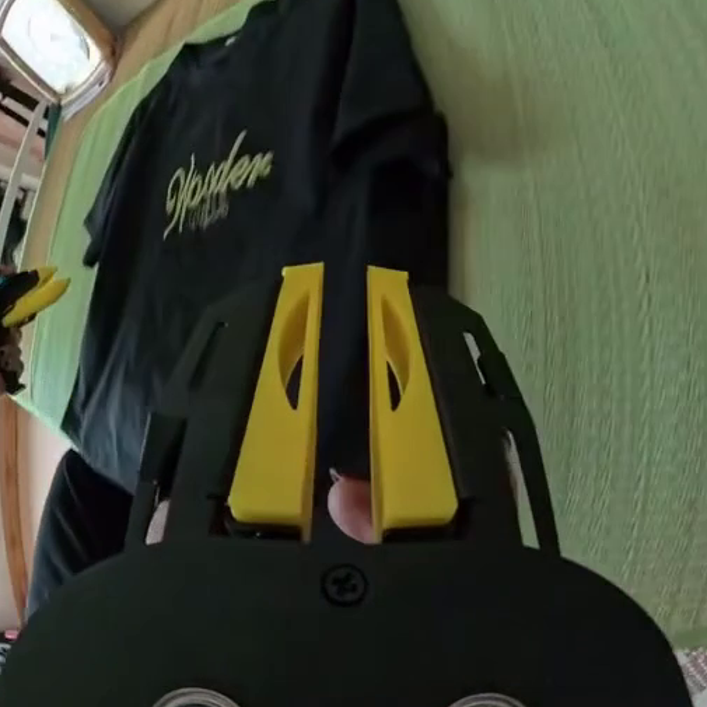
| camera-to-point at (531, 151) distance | 22.8 cm |
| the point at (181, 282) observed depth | 40.9 cm |
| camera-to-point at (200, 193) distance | 40.8 cm |
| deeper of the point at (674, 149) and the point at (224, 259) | the point at (224, 259) |
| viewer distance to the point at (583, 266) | 21.2 cm |
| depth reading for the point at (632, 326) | 19.6 cm |
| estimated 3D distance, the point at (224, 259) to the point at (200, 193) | 10.7 cm |
